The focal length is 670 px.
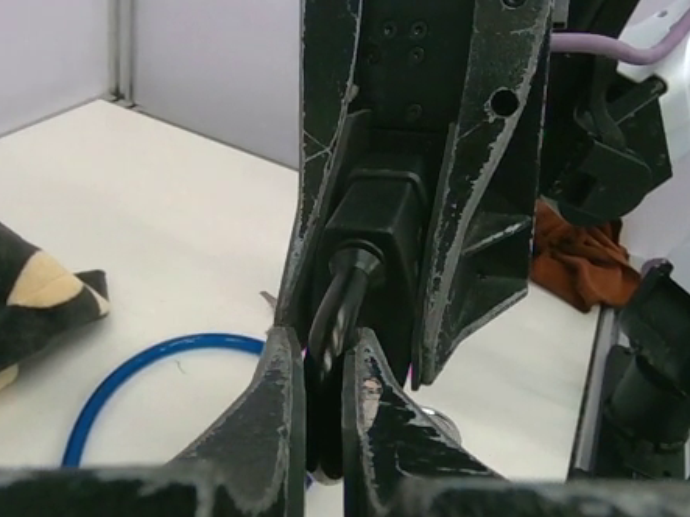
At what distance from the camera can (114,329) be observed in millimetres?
559

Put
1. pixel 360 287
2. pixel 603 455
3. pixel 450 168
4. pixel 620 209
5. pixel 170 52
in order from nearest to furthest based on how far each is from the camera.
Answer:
pixel 360 287
pixel 450 168
pixel 620 209
pixel 603 455
pixel 170 52

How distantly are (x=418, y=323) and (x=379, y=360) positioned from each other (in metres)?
0.04

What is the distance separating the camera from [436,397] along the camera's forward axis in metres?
0.56

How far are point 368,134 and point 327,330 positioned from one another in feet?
0.34

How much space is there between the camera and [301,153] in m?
0.20

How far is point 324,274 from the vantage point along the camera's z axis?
16.4 centimetres

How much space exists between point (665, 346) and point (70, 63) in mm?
795

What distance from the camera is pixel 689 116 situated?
326mm

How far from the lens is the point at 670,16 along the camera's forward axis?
33.6 centimetres

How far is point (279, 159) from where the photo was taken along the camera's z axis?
0.96 meters

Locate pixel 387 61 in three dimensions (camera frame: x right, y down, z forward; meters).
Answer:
(0.013, -0.064, 0.218)

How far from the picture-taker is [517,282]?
0.21m

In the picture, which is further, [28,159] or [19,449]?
[28,159]

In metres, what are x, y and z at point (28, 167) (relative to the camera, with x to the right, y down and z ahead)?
(-0.352, -0.101, 0.743)

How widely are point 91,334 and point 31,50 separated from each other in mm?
460

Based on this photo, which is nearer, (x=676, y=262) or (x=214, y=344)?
(x=676, y=262)

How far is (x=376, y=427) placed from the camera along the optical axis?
0.294ft

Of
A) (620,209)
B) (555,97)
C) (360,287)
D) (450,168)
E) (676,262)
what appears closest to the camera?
(360,287)

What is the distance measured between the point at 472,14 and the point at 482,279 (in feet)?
0.27

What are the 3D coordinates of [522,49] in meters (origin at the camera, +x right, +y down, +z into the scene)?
(0.050, -0.059, 0.189)

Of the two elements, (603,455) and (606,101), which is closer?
(606,101)

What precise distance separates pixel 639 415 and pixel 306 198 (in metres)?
0.45
